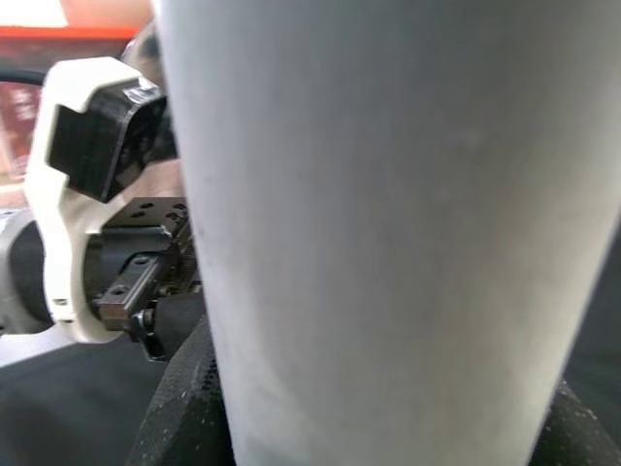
In terms of depth, which comes first from the camera: the spot at (429, 24) or the spot at (173, 423)?
(A) the spot at (429, 24)
(B) the spot at (173, 423)
=> A
I need to know: is the spot at (44, 150) nearer the camera than the white leg at (389, 234) is?
(A) No
(B) Yes
=> A
Depth estimate for the spot at (147, 237), please.
(A) 163 mm
(B) 109 mm
=> A
What's the distance from my viewpoint to the spot at (70, 148)?
(A) 31 mm
(B) 15 mm
(C) 66 mm
(D) 141 mm
=> D
